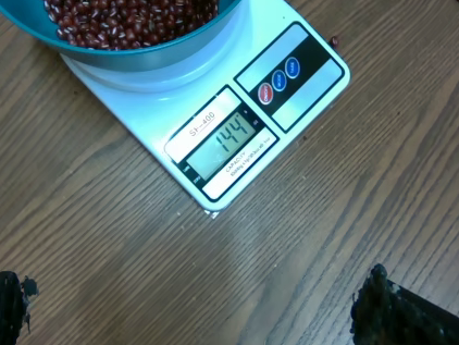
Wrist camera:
[request] If the hand keeps moving straight where it points, how far until the fingertips are level with the display?
[reply] Approximately 167 mm.
[request] Is the closest approach of the TCP's axis to the scale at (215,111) within 30 mm?
[reply] yes
[request] Which way should the end effector shift to line up with the display, left or right?
[reply] Right, judging by the image.
[request] How far is the scale from where the picture was taken?
[reply] Looks like 255 mm.
